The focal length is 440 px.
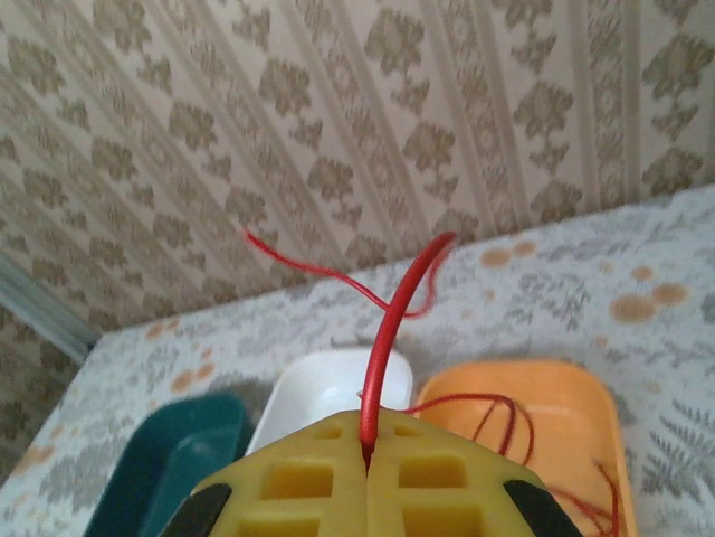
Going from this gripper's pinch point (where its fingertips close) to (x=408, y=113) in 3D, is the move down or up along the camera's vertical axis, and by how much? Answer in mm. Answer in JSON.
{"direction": "up", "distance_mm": 226}

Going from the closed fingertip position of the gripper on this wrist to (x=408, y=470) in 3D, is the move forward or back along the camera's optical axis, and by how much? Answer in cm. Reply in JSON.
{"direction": "back", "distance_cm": 2.2}

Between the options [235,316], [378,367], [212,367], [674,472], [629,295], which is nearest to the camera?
[378,367]

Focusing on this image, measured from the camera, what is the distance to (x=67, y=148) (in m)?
0.61

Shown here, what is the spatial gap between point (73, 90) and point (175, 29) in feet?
0.57

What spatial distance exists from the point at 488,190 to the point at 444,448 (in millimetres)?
565

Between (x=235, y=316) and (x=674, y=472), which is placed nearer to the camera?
(x=674, y=472)

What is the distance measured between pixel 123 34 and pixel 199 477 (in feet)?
1.74

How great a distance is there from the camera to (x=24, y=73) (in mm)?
544

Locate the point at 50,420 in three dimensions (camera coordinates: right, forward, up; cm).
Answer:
(-52.2, 72.6, -25.6)

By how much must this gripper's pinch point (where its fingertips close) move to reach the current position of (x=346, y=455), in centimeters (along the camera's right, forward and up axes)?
(-0.3, -2.2, 0.5)

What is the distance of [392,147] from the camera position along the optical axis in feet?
1.86

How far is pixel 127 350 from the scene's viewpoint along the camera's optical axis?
31.09 inches

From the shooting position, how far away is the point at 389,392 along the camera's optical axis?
0.50 m

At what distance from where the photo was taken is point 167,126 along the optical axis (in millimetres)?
577

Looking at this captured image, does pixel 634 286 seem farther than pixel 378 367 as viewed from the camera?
Yes

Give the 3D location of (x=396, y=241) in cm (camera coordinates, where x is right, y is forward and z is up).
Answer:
(5.4, 66.8, 4.1)

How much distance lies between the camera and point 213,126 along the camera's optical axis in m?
0.57

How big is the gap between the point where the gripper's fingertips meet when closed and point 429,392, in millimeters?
335

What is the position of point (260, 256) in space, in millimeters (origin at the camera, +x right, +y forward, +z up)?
(-163, 714, 19)

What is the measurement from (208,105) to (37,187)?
0.33 meters

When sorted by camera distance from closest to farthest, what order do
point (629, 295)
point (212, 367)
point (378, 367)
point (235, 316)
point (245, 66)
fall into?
point (378, 367), point (629, 295), point (245, 66), point (212, 367), point (235, 316)

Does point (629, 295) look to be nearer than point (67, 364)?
Yes

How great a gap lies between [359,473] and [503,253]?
570 mm

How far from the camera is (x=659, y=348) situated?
1.381ft

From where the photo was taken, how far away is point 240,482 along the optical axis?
0.06m

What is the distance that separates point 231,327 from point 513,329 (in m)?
0.45
